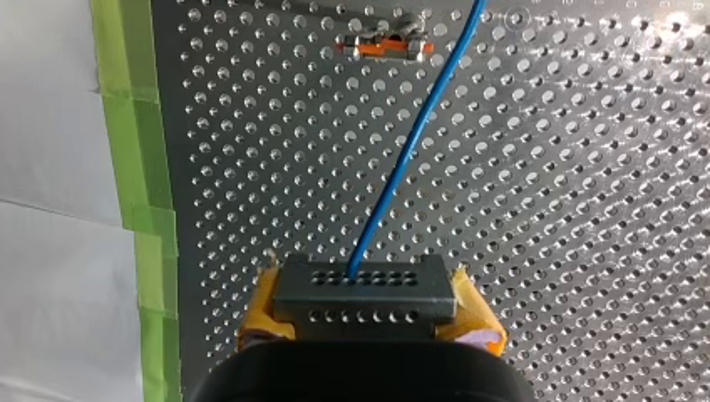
The z-distance from the camera to the spot at column 61, row 288 is 503 mm.
From where the picture was taken, the spot at column 481, row 81 is about 361 mm away.
The camera is separated from the spot at column 617, row 175 by 370 mm.
Out of the spot at column 205, row 223 and the spot at column 550, row 124, the one further from the camera is the spot at column 205, row 223.
